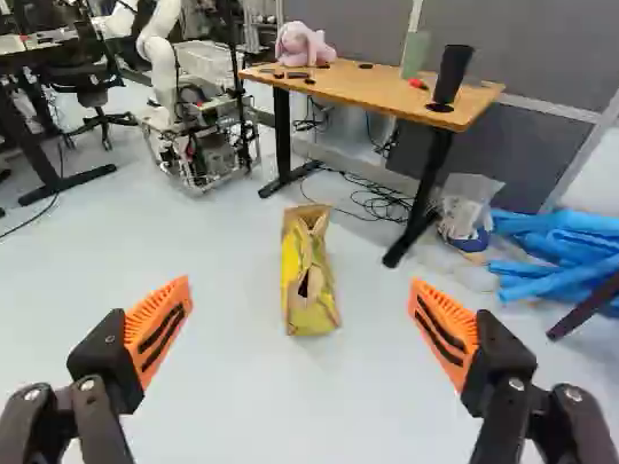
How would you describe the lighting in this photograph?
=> The scene is brightly and fairly evenly lit.
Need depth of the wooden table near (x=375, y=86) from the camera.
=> Approx. 43.3 in
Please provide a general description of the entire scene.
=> The photograph shows an indoor workspace with a pale floor, on which a crumpled yellow and brown bag stands between two orange-tipped gripper fingers. Behind it is a wooden-topped table with dark legs, holding a pink plush toy and several other items, with cables on the floor beneath it. A white robot arm on a wheeled or framed base stands to the left, and blue material lies on the floor to the right.
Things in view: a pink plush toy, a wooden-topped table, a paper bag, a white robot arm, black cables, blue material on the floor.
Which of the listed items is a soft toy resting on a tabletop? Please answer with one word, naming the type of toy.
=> Plush
